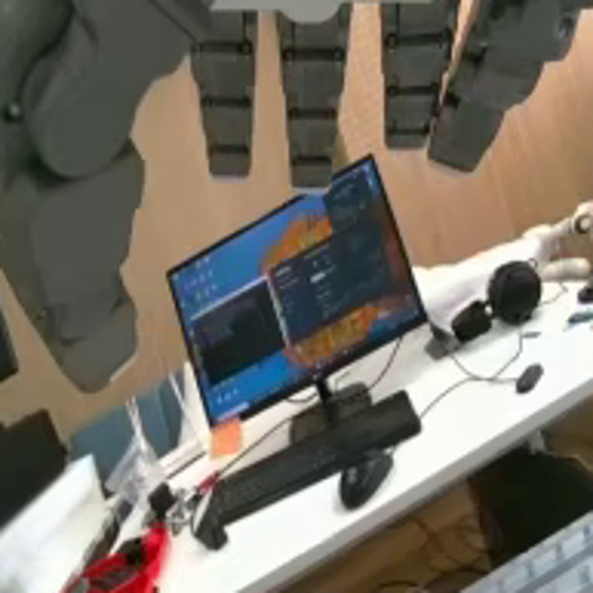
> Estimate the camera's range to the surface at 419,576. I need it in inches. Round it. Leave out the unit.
62
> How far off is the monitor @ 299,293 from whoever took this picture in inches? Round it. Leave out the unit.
39
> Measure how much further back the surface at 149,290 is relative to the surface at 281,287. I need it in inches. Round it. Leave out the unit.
63
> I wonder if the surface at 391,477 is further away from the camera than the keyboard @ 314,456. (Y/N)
N
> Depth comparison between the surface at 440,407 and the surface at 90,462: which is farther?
surface at 90,462
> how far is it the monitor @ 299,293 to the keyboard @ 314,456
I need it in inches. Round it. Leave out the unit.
12
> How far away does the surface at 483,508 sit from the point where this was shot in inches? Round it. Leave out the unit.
40
